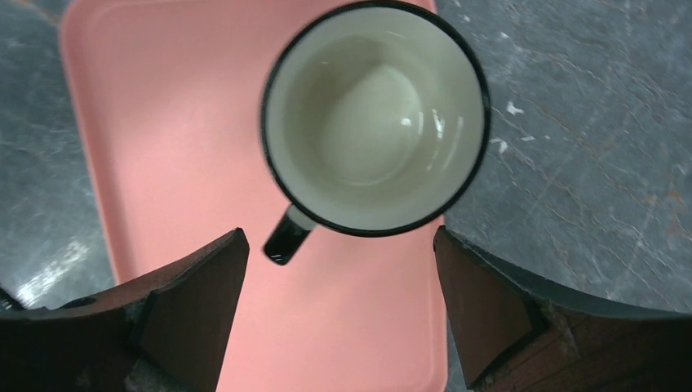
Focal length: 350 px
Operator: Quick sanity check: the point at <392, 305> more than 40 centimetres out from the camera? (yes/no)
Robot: no
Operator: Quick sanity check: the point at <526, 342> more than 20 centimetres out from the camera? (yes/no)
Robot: no
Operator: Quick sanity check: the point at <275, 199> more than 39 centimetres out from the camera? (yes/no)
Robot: no
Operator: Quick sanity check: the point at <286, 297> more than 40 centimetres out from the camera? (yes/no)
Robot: no
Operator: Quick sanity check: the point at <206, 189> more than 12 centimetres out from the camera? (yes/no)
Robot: yes
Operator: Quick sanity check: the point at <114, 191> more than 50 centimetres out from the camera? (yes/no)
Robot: no
